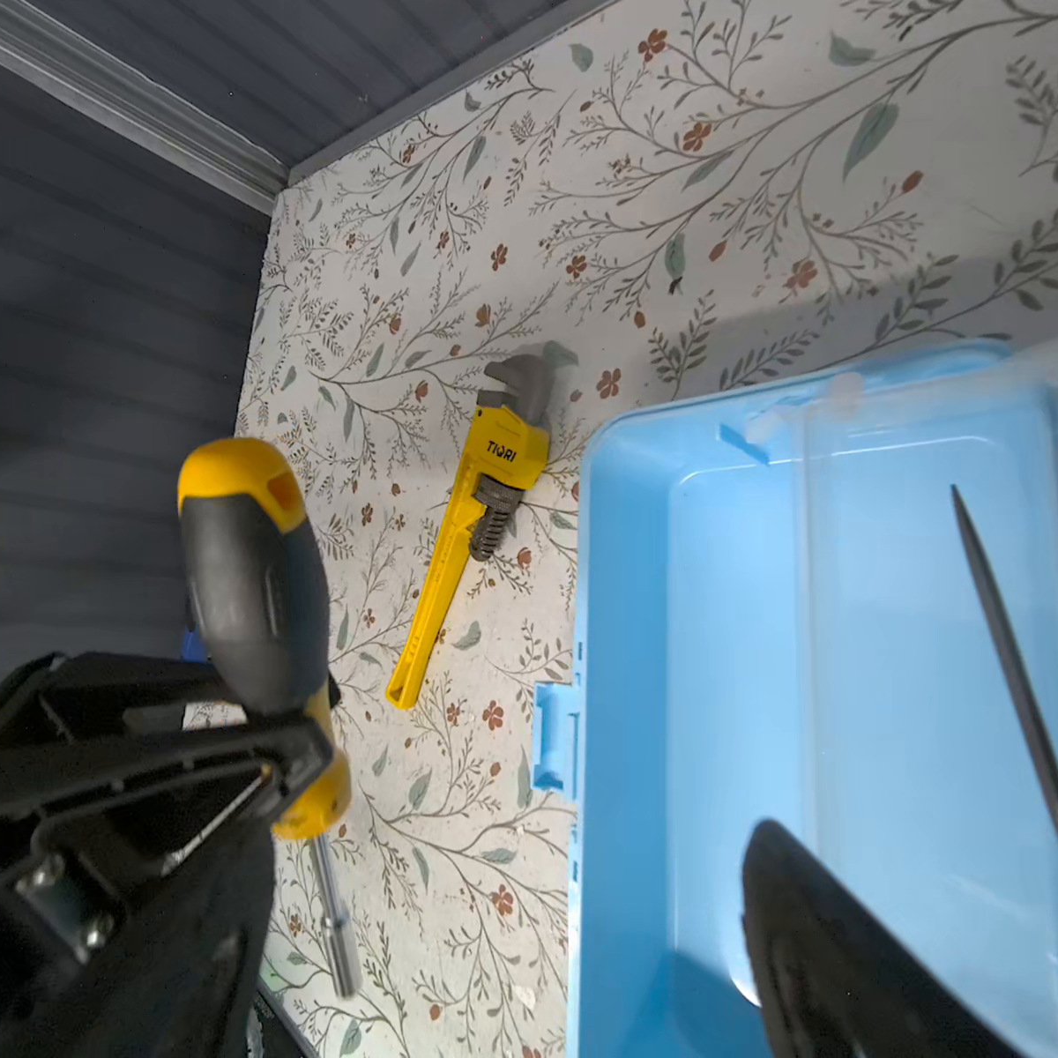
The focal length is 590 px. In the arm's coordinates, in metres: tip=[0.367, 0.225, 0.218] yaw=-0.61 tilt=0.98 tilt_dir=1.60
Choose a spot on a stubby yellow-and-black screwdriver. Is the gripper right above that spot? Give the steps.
Stubby yellow-and-black screwdriver: pixel (252, 553)
Going straight down, the gripper lands at: (832, 749)
Error right in the picture: about -0.064 m
Error up in the picture: about 0.053 m
Picture right, in the arm's axes = (cos(yaw), sin(yaw)) = (cos(-0.61), sin(-0.61)) = (0.820, -0.573)
Picture up, in the arm's axes = (-sin(yaw), cos(yaw)) = (0.573, 0.820)
Move = error right * picture right + error up * picture up = -0.064 * (0.820, -0.573) + 0.053 * (0.573, 0.820) = (-0.022, 0.080) m
Target = tip + move = (0.367, 0.225) + (-0.022, 0.080) = (0.345, 0.305) m
Length of the move = sqrt((-0.022)^2 + 0.080^2) = 0.083 m
Lined up (within 0.02 m)? 0.083 >= 0.02, so no
